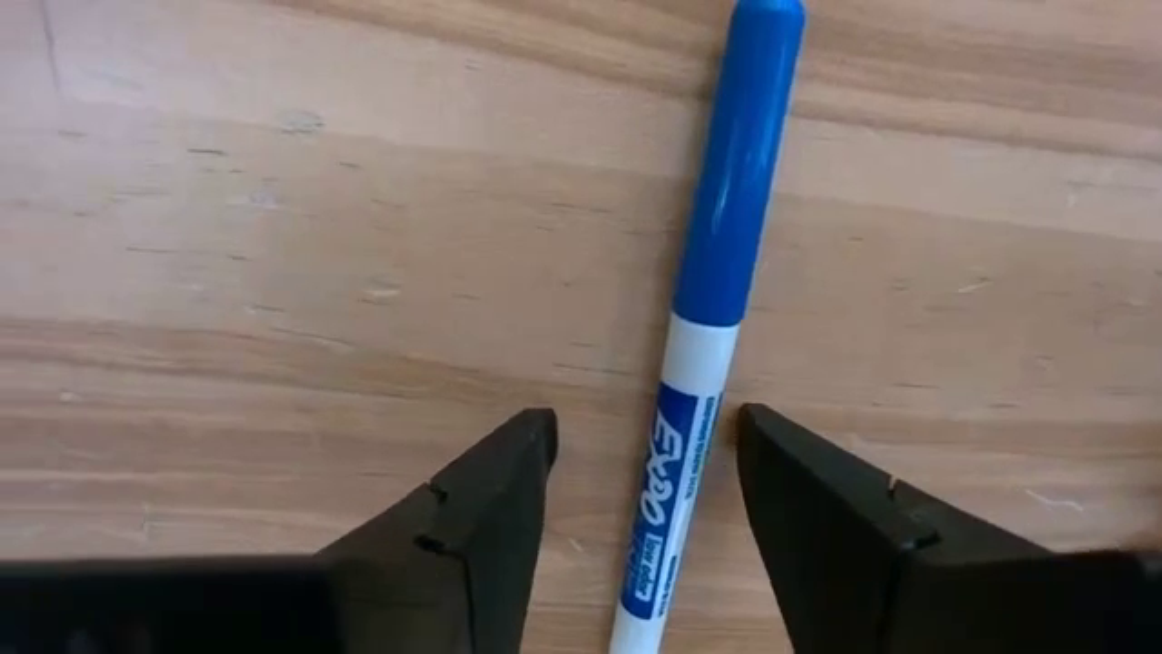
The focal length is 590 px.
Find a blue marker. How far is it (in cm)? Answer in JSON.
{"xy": [752, 99], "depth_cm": 8.5}
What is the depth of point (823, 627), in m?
0.075
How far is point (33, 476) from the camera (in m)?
0.111
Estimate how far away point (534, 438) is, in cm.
9.1
